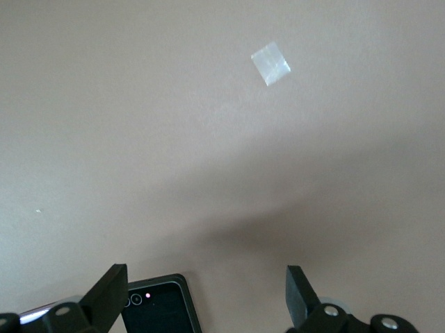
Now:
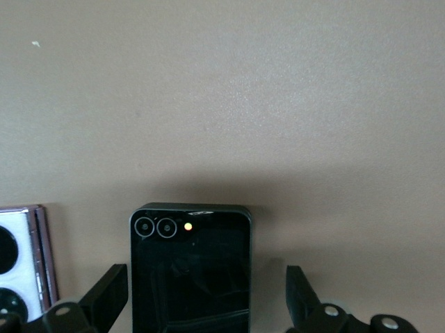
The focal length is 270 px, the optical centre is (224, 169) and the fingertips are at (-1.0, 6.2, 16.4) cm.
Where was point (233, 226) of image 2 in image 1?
[171, 290]
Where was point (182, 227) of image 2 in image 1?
[145, 297]
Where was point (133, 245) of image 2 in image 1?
[123, 311]
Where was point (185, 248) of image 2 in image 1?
[149, 307]
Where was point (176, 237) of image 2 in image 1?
[143, 303]
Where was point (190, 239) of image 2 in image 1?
[150, 302]
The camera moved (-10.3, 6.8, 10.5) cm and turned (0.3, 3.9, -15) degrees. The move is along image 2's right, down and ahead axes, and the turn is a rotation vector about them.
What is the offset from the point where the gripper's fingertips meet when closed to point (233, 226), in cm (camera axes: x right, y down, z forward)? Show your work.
Same point in image 1: (171, 290)
Lens distortion: small
Without the rotation = (171, 290) rotated by (-0.3, -3.9, 15) degrees = (121, 273)
Disparity in x = 121 − 233 = -112 px
Pixels from centre = 121 − 224 = -103 px
Depth = (focal length × move right − pixels from centre × move ahead) / disparity = (270 × (-10.3) − (-103) × 10.5) / (-112) = (-2781 − (-1081.5)) / (-112) = -1699.5 / (-112) = 15.2 cm
Right of the camera = (x − centre x) × depth / focal length = (233 − 224) × 15.2 / 270 = 0.5 cm
Down from the camera = (y − centre y) × depth / focal length = (226 − 169) × 15.2 / 270 = 3.2 cm
Offset = (right, down, depth) − fingertips = (0.5, 3.2, 15.2) − (-1.0, 6.2, 16.4) = (1.5, -3.0, -1.2) cm
Would closing now pinch that exact spot? no
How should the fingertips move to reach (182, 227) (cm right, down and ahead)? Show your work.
Same point in image 1: (145, 297)
Lens distortion: small
Without the rotation = (145, 297) rotated by (-0.3, -3.9, 15) degrees = (93, 274)
Disparity in x = 93 − 182 = -89 px
Pixels from centre = 93 − 224 = -131 px
Depth = (focal length × move right − pixels from centre × move ahead) / disparity = (270 × (-10.3) − (-131) × 10.5) / (-89) = (-2781 − (-1375.5)) / (-89) = -1405.5 / (-89) = 15.8 cm
Right of the camera = (x − centre x) × depth / focal length = (182 − 224) × 15.8 / 270 = -2.5 cm
Down from the camera = (y − centre y) × depth / focal length = (227 − 169) × 15.8 / 270 = 3.4 cm
Offset = (right, down, depth) − fingertips = (-2.5, 3.4, 15.8) − (-1.0, 6.2, 16.4) = (-1.5, -2.8, -0.6) cm
Would closing now pinch that exact spot? no
